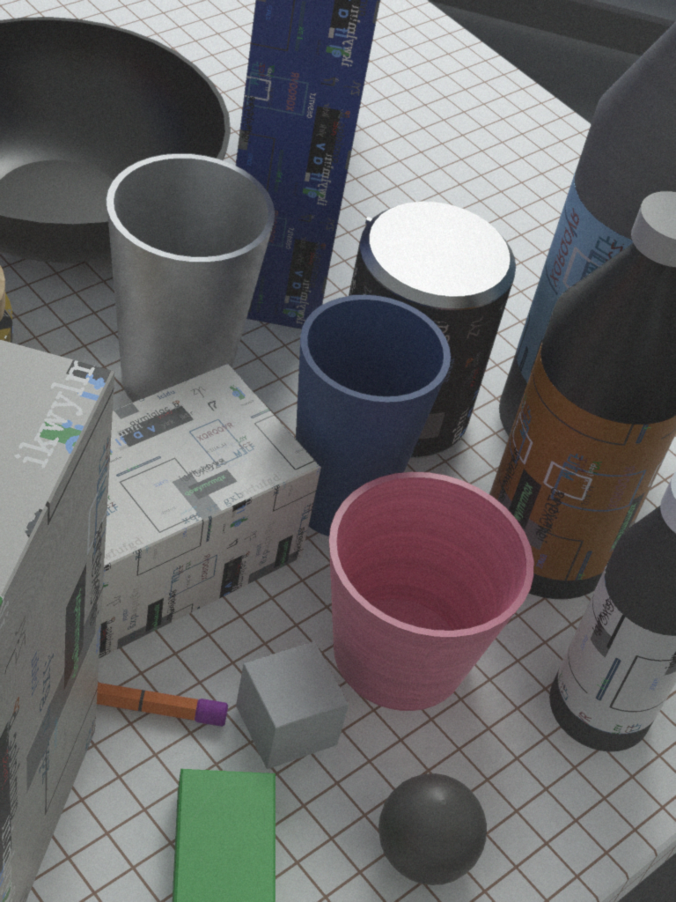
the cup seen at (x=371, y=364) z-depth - 0.694 meters
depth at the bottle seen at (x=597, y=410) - 0.614 meters
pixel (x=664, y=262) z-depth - 0.577 meters
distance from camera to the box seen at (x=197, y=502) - 0.627 meters
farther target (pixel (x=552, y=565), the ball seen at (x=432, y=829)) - Pixel (x=552, y=565)
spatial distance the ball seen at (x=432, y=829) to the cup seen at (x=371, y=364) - 0.223 meters
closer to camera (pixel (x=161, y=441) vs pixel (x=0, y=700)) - Pixel (x=0, y=700)
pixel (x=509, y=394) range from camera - 0.766 meters
